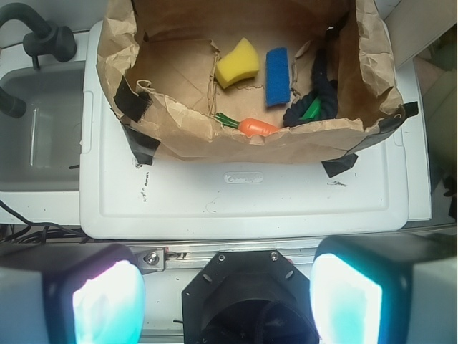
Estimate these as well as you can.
Which 3D move takes the paper bag located at (161, 46) to the carrot located at (252, 127), stated as camera left/right, up/down and forward/back distances? Measure in metres. Roughly is fine.
right: 0.11, down: 0.11, back: 0.03
With the blue sponge located at (277, 71) as the reference, is the paper bag located at (161, 46) to its left or right in the image?
left
To bring the carrot located at (252, 127) over to the yellow sponge located at (239, 64), does the robot need to move it down or up in the image?
up
Would the blue sponge located at (277, 71) turn out narrow enough for fingers spreading to 0.062 metres? (Y/N)
Y
Taking the paper bag located at (161, 46) as the fixed target, in which direction, right or left, must the yellow sponge located at (239, 64) travel within the frame?
left
